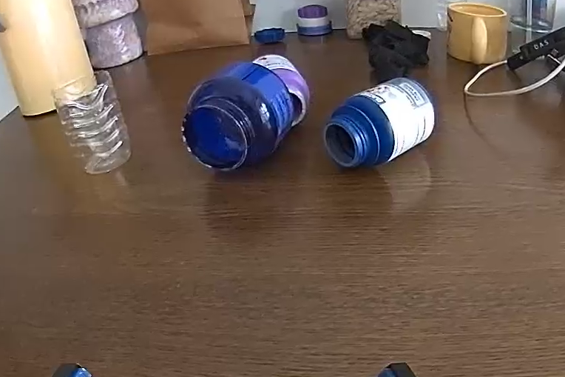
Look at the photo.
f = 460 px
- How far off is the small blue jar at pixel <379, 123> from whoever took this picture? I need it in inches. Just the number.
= 13.4
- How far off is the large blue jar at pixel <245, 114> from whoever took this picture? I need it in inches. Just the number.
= 14.2
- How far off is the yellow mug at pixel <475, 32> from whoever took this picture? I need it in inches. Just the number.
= 20.0
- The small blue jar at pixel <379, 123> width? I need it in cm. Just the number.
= 6.1
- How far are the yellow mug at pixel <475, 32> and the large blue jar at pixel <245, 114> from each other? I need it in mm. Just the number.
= 392
